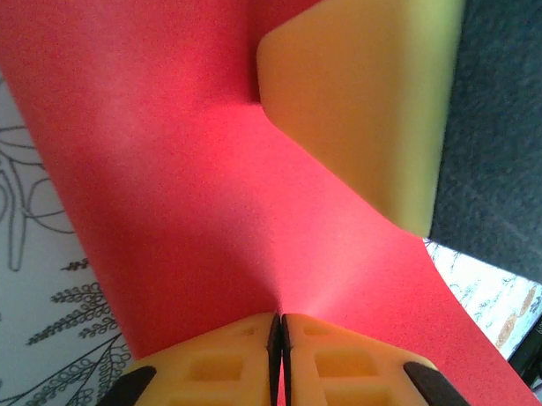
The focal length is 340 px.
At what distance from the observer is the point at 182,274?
0.071m

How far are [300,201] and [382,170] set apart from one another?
0.127 ft

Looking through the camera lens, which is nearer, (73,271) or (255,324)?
(73,271)

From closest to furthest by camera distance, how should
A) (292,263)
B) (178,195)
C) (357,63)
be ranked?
1. (357,63)
2. (178,195)
3. (292,263)

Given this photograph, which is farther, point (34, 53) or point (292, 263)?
point (292, 263)

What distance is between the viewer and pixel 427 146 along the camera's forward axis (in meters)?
0.041

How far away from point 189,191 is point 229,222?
0.012 meters

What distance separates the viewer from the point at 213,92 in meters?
0.063

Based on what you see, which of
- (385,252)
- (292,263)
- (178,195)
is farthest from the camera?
(385,252)

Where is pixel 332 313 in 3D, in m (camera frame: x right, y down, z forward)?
(0.019, 0.034, 0.104)

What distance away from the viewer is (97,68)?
0.167ft

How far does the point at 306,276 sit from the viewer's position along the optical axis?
0.306 ft

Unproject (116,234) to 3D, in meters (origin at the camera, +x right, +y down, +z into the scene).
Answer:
(-0.027, 0.006, 0.060)

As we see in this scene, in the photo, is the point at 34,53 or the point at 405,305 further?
the point at 405,305

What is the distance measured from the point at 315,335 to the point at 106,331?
0.139 ft

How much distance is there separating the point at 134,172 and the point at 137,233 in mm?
11

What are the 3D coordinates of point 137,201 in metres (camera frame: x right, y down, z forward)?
(-0.024, 0.000, 0.061)

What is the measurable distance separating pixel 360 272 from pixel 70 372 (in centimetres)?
7.9

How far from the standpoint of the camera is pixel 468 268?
6.79 inches

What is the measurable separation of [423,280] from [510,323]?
0.676 feet

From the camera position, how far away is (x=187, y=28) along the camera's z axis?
0.186 feet

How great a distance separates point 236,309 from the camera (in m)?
0.082

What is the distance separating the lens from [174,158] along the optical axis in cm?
6.3
